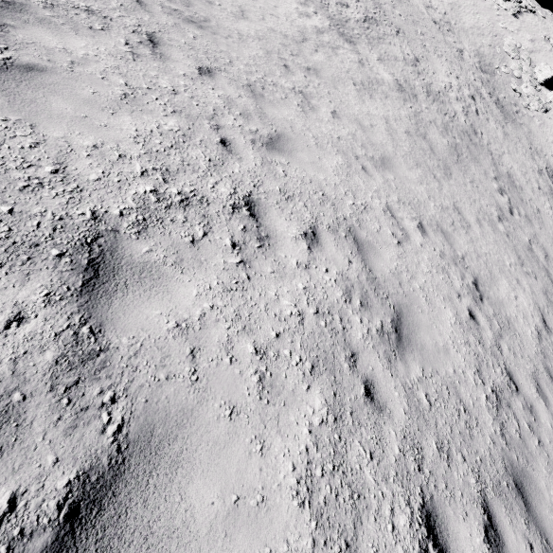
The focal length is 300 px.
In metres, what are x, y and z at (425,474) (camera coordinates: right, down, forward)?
(1.64, 2.19, 3.27)

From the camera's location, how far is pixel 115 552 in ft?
5.64

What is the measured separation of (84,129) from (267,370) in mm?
3338

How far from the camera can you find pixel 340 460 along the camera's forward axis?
280 cm

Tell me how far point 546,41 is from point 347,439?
177 ft

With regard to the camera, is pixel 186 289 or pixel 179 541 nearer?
pixel 179 541

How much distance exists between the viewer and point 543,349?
7.41 m

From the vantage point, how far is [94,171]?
3.19 meters

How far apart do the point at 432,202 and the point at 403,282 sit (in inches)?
185

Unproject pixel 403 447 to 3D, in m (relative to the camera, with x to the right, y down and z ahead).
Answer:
(1.42, 1.91, 3.32)

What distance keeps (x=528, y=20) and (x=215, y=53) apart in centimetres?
5072

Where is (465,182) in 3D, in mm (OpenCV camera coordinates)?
(7278, -3614, 11610)

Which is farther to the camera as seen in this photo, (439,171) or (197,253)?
(439,171)

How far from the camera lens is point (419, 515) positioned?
2932 mm

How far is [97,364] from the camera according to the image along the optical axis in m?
2.21

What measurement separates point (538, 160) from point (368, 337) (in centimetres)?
2896

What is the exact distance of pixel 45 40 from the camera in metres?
4.04

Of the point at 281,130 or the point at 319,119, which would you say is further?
the point at 319,119

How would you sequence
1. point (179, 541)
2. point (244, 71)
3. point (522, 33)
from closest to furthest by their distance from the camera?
point (179, 541)
point (244, 71)
point (522, 33)

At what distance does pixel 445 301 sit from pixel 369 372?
3.29 meters

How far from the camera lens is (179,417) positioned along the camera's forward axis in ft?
7.52

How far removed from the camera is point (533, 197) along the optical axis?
16.6 meters

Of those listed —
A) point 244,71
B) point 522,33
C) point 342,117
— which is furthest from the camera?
point 522,33
